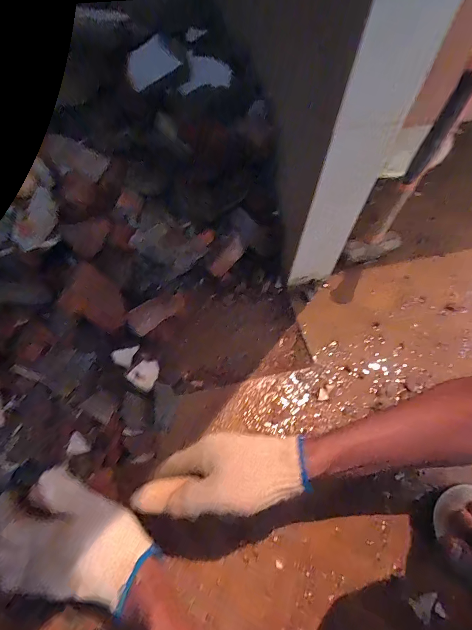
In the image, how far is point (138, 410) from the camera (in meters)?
0.459

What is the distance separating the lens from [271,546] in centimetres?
41.0

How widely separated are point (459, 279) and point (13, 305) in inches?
29.49

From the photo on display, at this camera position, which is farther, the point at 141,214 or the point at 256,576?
the point at 141,214

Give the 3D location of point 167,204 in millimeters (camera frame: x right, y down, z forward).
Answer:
(-110, -179, 523)

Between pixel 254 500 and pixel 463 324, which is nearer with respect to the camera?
pixel 254 500

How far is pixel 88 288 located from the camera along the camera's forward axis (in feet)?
1.599

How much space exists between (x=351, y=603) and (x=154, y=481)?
27.8cm

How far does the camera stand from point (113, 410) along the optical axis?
0.449m

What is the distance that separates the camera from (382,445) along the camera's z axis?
13.06 inches

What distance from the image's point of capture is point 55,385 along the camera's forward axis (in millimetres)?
424

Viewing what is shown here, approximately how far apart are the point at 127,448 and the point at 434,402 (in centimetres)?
37.7

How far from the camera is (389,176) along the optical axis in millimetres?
756

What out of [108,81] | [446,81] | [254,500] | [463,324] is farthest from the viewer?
[463,324]

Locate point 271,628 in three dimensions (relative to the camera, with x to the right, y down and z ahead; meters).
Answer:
(0.040, 0.359, 0.372)

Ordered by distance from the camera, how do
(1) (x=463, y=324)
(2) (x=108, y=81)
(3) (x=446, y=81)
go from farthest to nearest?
(1) (x=463, y=324) → (2) (x=108, y=81) → (3) (x=446, y=81)

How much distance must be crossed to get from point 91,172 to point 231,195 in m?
0.218

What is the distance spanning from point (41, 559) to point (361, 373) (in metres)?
0.476

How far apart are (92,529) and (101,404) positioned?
6.17 inches

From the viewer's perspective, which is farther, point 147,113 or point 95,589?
point 147,113

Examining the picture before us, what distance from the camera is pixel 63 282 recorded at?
18.54 inches

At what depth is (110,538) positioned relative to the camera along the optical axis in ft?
1.062

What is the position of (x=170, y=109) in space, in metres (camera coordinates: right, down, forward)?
(-0.101, -0.314, 0.496)
